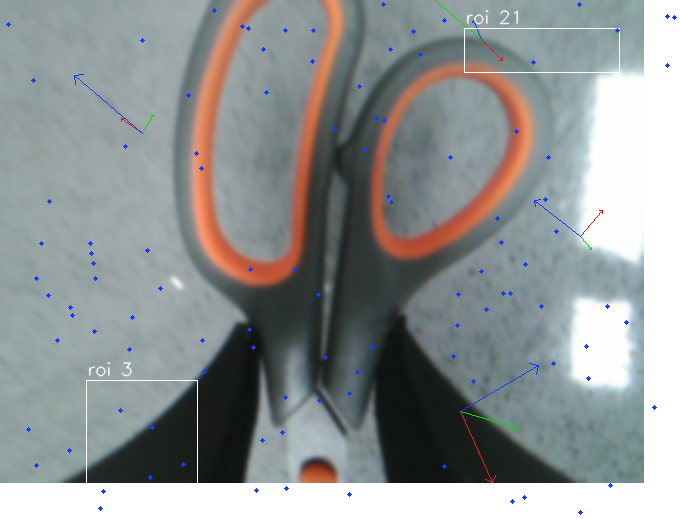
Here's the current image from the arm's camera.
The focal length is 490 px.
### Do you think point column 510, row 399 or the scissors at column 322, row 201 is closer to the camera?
The scissors at column 322, row 201.

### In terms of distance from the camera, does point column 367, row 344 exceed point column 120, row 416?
No.

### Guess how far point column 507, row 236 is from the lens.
About 217 millimeters.

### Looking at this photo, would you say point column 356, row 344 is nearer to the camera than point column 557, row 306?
Yes.

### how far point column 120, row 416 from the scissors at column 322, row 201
About 254 millimeters.

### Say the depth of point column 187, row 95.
About 101 millimeters.

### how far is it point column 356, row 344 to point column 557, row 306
About 140 millimeters.

